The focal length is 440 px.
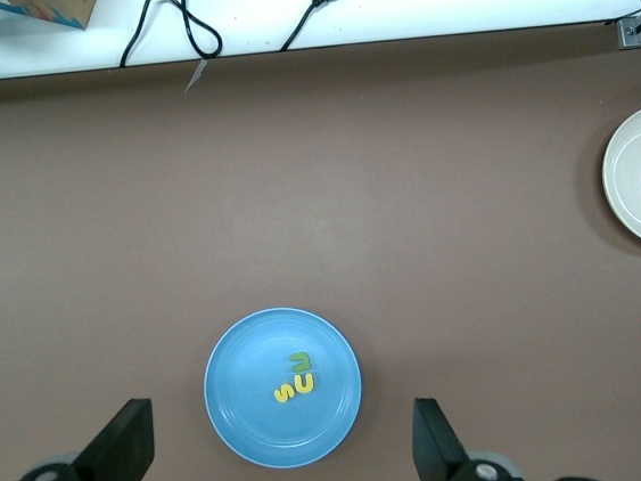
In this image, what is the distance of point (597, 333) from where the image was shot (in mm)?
585

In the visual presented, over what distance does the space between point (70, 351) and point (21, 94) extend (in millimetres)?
376

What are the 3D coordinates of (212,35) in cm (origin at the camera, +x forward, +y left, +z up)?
(63.1, 15.6, 29.5)

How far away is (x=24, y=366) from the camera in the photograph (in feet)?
1.908

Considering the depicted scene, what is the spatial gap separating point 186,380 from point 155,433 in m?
0.079

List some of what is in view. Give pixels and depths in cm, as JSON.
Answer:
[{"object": "blue plate", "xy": [240, 418], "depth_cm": 56.5}]

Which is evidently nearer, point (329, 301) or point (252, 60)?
point (329, 301)

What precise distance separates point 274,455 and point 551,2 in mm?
732

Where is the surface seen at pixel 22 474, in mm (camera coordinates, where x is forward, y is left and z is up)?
(566, 391, -307)

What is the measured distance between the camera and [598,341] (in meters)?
0.584

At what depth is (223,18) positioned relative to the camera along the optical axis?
2.080 feet

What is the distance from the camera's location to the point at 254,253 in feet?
1.963

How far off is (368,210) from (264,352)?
23.5 centimetres

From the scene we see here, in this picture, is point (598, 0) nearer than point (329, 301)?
No

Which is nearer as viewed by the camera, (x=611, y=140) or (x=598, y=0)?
(x=611, y=140)

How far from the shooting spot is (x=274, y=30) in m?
0.632

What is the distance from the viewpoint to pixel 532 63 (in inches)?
24.69

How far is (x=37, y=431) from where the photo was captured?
22.53 inches
